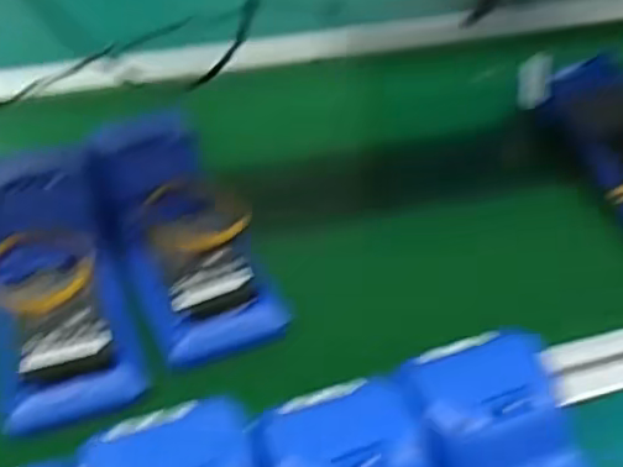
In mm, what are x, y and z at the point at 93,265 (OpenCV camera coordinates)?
(-144, 21, 490)

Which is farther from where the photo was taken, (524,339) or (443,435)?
(524,339)

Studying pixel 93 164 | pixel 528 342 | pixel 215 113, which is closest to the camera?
pixel 528 342

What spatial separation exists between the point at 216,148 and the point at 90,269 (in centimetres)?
33.9

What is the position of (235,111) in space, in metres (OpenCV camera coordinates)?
(-0.082, -0.131, 0.799)

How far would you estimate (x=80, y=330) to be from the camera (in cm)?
45.3

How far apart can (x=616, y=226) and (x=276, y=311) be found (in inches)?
11.78

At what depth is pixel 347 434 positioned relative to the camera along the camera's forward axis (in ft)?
1.20

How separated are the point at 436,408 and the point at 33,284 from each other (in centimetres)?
27.2

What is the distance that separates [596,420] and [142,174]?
14.13 inches

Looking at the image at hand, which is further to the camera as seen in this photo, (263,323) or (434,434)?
(263,323)

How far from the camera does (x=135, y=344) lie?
0.45 m

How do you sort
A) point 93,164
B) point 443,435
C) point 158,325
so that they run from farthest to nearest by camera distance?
1. point 93,164
2. point 158,325
3. point 443,435

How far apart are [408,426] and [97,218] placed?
27.9cm

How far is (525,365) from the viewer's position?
391mm

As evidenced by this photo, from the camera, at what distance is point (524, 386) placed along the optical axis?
38.2cm

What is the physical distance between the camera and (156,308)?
1.568 feet

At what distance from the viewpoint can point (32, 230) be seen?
0.51 m

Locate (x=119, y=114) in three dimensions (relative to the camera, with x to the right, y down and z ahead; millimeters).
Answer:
(-163, -101, 631)

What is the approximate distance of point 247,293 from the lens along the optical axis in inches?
19.02

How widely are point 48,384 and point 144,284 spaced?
90mm

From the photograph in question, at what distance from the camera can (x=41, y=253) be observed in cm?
50.7

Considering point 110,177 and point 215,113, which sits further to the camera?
point 215,113
